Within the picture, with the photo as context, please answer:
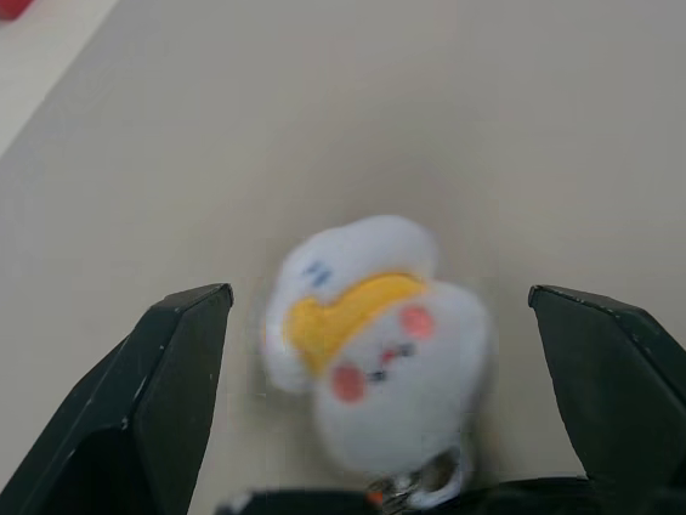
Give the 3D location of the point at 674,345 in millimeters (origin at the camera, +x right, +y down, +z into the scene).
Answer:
(47, 13, 68)

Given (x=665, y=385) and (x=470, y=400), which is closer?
(x=665, y=385)

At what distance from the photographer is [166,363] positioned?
67mm

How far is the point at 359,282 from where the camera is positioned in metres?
0.120

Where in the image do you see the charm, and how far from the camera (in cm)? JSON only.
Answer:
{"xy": [374, 349], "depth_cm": 10.8}

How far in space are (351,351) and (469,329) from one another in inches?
1.10

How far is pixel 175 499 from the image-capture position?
67mm

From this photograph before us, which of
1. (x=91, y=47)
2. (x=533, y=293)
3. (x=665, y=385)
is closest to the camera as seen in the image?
(x=665, y=385)

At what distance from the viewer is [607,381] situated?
0.074 m

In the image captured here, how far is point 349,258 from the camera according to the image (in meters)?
0.122

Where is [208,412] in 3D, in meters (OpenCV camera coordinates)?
(-0.023, 0.027, 0.083)

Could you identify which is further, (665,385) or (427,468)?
(427,468)

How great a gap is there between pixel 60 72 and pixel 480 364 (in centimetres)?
42.0

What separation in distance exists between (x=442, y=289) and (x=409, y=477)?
0.045 metres

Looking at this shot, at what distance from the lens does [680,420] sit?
0.060 m

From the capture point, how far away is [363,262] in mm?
122

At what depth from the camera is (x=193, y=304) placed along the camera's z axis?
8.1cm

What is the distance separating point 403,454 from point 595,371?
0.048 meters
